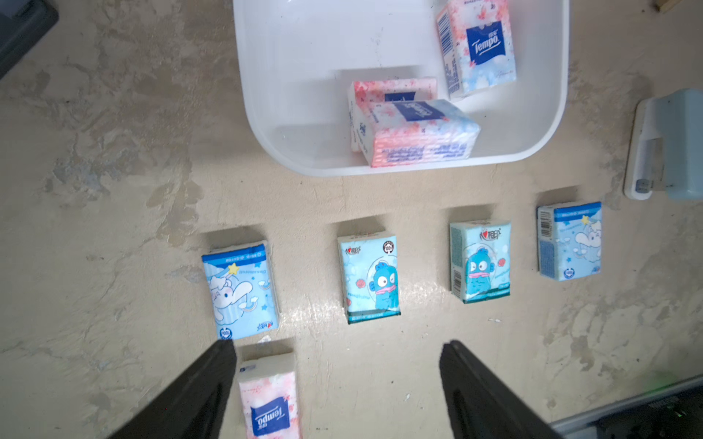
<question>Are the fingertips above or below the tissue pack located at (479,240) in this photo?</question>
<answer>Below</answer>
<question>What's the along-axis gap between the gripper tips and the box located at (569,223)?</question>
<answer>About 0.155 m</answer>
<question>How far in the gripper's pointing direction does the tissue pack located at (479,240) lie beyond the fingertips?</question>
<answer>About 0.134 m</answer>
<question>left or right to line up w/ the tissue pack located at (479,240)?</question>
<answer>Right</answer>
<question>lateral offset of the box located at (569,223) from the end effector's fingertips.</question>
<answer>Right by 0.233 m</answer>
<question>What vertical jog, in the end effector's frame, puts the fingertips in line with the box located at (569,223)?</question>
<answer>Down by 0.034 m</answer>
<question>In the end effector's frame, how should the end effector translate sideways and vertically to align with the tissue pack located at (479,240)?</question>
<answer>Right by 0.132 m; down by 0.039 m</answer>
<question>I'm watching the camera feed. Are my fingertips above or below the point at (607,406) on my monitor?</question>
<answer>Above</answer>
